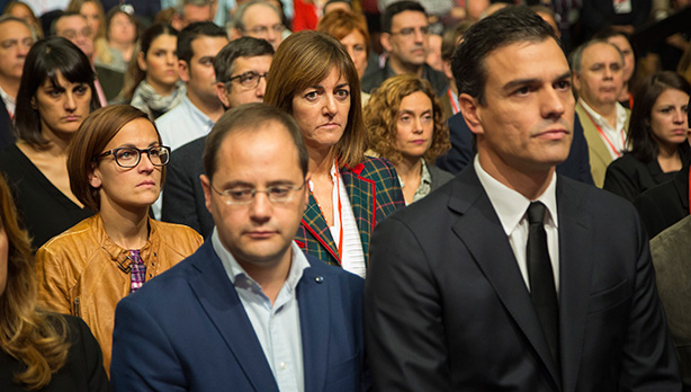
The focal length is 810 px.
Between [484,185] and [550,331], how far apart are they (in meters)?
0.40

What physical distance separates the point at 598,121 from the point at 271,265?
13.2ft

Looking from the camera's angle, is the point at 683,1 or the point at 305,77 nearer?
the point at 305,77

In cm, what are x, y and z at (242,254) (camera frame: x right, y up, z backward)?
(-24, -13, -189)

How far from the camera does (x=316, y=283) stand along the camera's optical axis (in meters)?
2.04

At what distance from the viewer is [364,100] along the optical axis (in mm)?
5102

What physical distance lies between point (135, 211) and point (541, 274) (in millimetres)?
1519

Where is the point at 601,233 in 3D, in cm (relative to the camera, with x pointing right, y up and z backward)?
(66, -10, -210)

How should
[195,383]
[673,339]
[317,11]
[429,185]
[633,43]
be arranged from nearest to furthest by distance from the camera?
[195,383] < [673,339] < [429,185] < [633,43] < [317,11]

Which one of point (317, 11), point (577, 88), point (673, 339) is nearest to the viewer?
point (673, 339)

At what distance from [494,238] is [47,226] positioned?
222 cm

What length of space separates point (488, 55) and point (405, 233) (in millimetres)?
502

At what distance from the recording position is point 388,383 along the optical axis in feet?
6.32

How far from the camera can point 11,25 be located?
17.4ft

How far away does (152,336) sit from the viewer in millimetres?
1851

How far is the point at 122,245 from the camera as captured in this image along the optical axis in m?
2.87

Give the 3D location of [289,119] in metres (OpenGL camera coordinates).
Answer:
(-0.14, 0.19, -2.01)

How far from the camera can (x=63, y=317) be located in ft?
6.84

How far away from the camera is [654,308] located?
212 cm

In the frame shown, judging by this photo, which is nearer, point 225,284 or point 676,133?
point 225,284

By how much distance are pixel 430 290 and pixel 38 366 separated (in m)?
0.95

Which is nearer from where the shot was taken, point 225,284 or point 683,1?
point 225,284

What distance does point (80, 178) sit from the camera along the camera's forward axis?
290 centimetres
